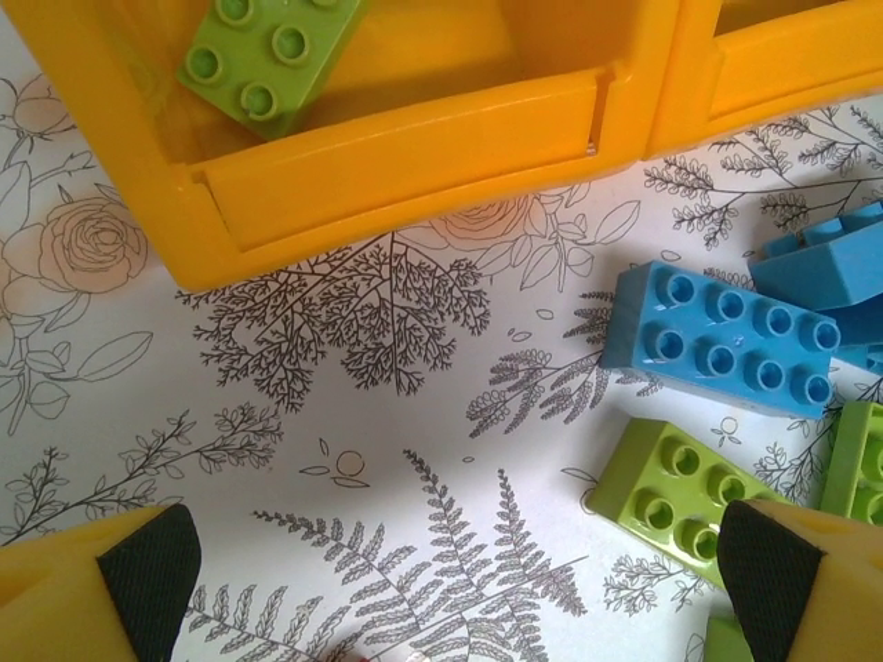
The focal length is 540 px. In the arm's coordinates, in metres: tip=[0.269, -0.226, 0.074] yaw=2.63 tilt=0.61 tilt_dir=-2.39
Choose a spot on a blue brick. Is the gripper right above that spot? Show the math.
Blue brick: pixel (725, 338)
Going straight down, the gripper lands at: (411, 481)
Error right in the image ≈ 0.087 m
Error up in the image ≈ 0.039 m
Image right, in the arm's axes = (cos(yaw), sin(yaw)) = (cos(2.63), sin(2.63)) = (-0.872, 0.490)
Image up, in the arm's axes = (-sin(yaw), cos(yaw)) = (-0.490, -0.872)
Move = error right × image right + error up × image up = 0.087 × (-0.872, 0.490) + 0.039 × (-0.490, -0.872) = (-0.095, 0.009) m
Target = tip + move = (0.269, -0.226) + (-0.095, 0.009) = (0.174, -0.217) m
Length of the move = √((-0.095)² + 0.009²) = 0.095 m
Lined up (within 0.02 m)? 0.095 ≥ 0.02, so no
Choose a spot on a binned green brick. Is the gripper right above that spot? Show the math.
Binned green brick: pixel (269, 55)
Going straight down, the gripper lands at: (411, 481)
Error right in the image ≈ -0.039 m
Error up in the image ≈ 0.110 m
Image right, in the arm's axes = (cos(yaw), sin(yaw)) = (cos(2.63), sin(2.63)) = (-0.872, 0.490)
Image up, in the arm's axes = (-sin(yaw), cos(yaw)) = (-0.490, -0.872)
Move = error right × image right + error up × image up = -0.039 × (-0.872, 0.490) + 0.110 × (-0.490, -0.872) = (-0.020, -0.115) m
Target = tip + move = (0.269, -0.226) + (-0.020, -0.115) = (0.249, -0.341) m
Length of the move = √((-0.020)² + (-0.115)²) = 0.117 m
Lined up (within 0.02 m)? 0.117 ≥ 0.02, so no
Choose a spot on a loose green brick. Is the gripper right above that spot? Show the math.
Loose green brick: pixel (669, 497)
Going straight down, the gripper lands at: (411, 481)
Error right in the image ≈ 0.068 m
Error up in the image ≈ -0.004 m
Image right, in the arm's axes = (cos(yaw), sin(yaw)) = (cos(2.63), sin(2.63)) = (-0.872, 0.490)
Image up, in the arm's axes = (-sin(yaw), cos(yaw)) = (-0.490, -0.872)
Move = error right × image right + error up × image up = 0.068 × (-0.872, 0.490) + (-0.004) × (-0.490, -0.872) = (-0.057, 0.037) m
Target = tip + move = (0.269, -0.226) + (-0.057, 0.037) = (0.212, -0.189) m
Length of the move = √((-0.057)² + 0.037²) = 0.068 m
Lined up (within 0.02 m)? 0.068 ≥ 0.02, so no
